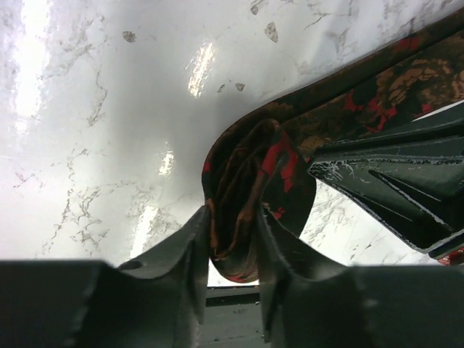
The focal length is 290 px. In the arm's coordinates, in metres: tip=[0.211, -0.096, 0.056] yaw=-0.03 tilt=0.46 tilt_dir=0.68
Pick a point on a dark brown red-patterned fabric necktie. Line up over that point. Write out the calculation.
Dark brown red-patterned fabric necktie: at (413, 77)
Going straight down, the gripper lands at: (233, 210)
Offset right in the image ≈ 0.148 m
Offset up in the image ≈ 0.045 m
Image right, in the arm's axes = (cos(yaw), sin(yaw)) = (cos(-0.03), sin(-0.03)) = (1.000, -0.030)
Image up, in the arm's axes = (-sin(yaw), cos(yaw)) = (0.030, 1.000)
Move = offset right × image right + offset up × image up = 0.148 × (1.000, -0.030) + 0.045 × (0.030, 1.000) = (0.149, 0.041) m
Goal = tip + move = (0.211, -0.096) + (0.149, 0.041) = (0.360, -0.055) m
Length of the move = √(0.149² + 0.041²) = 0.155 m
Lined up already (within 0.02 m)? 0.155 ≥ 0.02, so no
